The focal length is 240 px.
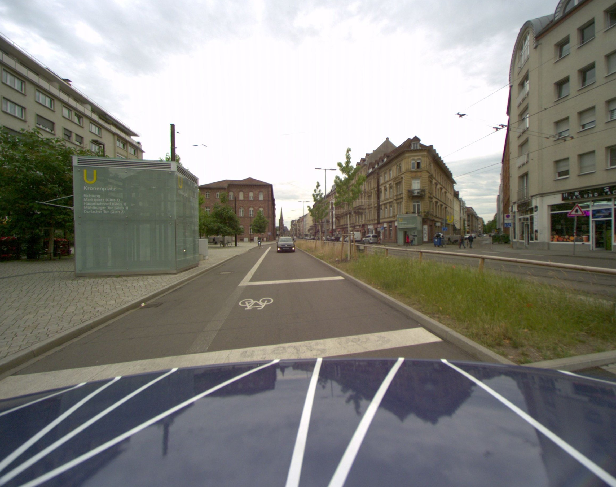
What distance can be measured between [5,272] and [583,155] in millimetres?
33940

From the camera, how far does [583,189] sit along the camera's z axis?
1555 centimetres

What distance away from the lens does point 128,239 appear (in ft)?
30.7

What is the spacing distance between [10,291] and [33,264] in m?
9.41

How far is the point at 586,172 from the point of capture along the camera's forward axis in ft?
51.0

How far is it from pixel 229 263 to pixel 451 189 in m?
62.9

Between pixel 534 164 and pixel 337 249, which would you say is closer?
pixel 337 249

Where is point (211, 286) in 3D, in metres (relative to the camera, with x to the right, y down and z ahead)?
(-3.34, 1.48, 8.60)

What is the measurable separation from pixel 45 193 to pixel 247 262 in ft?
36.9

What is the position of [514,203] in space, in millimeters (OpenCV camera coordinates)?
(21016, -3990, 23286)

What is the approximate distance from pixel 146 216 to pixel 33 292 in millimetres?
3751

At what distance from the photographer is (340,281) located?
27.5 ft

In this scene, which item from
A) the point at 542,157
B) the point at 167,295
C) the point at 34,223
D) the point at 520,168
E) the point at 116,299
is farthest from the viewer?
the point at 520,168

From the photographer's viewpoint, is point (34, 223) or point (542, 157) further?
point (542, 157)

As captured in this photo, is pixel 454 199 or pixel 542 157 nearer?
pixel 542 157

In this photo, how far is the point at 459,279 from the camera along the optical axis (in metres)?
4.98

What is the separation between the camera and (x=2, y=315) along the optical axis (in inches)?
224

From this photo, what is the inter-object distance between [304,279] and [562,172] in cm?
2327

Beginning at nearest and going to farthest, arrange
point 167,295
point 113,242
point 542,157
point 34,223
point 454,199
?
1. point 167,295
2. point 113,242
3. point 34,223
4. point 542,157
5. point 454,199

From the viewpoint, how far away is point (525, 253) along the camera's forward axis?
18.0 metres

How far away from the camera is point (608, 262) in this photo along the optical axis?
11.9 meters

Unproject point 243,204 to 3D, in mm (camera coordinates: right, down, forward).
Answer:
(-18328, -11128, 70560)

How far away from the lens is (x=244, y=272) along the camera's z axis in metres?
11.4
